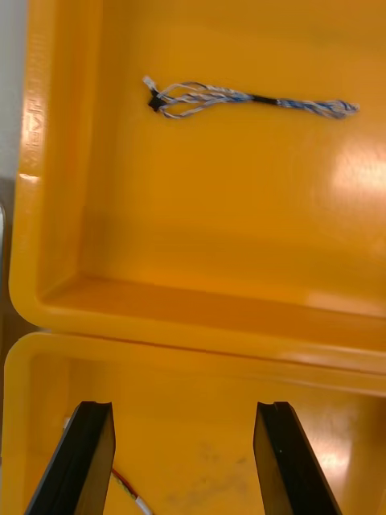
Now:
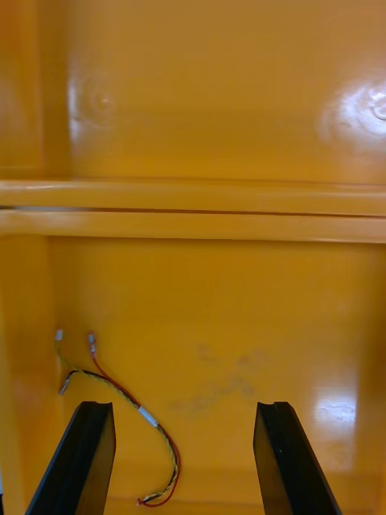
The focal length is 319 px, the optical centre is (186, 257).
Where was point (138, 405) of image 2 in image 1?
[136, 496]
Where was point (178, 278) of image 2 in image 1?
[190, 381]
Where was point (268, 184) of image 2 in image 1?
[283, 307]
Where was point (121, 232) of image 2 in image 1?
[152, 364]
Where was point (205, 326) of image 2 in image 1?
[209, 426]
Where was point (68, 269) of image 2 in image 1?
[85, 363]
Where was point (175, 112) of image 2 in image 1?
[206, 234]
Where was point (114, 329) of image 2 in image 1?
[122, 422]
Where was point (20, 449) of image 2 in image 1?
out of view
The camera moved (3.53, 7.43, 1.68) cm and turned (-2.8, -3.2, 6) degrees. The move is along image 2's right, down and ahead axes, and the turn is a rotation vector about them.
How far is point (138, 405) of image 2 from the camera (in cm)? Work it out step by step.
Match in image 1: (136, 496)
Lens distortion: too large to triangulate
Depth ≈ 28.4 cm
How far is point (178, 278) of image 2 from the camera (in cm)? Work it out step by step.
Match in image 1: (190, 381)
Lens distortion: small
With the camera's turn undone = (190, 381) rotated by (2.8, 3.2, -6) degrees = (220, 362)
Disparity in y = 362 - 278 = 84 px
Pixels from centre = 362 - 257 = 105 px
Depth = (focal length · move down - pixels from centre · move ahead) / disparity = (319 · 7.43 - 105 · 1.68) / 84 = (2370.17 - 176.4) / 84 = 2193.77 / 84 = 26.1 cm
